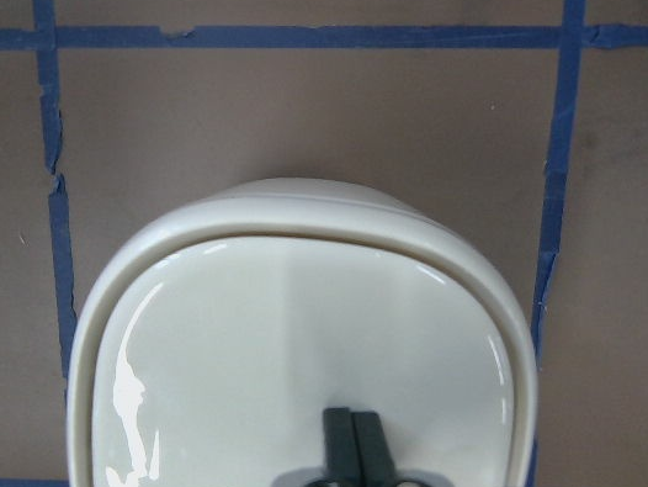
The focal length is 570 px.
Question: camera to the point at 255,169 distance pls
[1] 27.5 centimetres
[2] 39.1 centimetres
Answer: 1

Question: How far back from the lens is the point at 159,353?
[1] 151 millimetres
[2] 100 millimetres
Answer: 1

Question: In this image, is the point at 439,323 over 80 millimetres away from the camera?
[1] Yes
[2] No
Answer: 1

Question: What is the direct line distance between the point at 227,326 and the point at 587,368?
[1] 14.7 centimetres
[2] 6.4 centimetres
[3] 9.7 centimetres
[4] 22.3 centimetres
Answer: 4

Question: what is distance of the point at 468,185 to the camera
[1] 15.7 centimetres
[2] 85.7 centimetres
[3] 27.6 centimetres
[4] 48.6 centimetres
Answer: 3

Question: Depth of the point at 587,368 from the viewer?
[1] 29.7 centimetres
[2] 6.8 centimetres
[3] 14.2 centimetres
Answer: 1

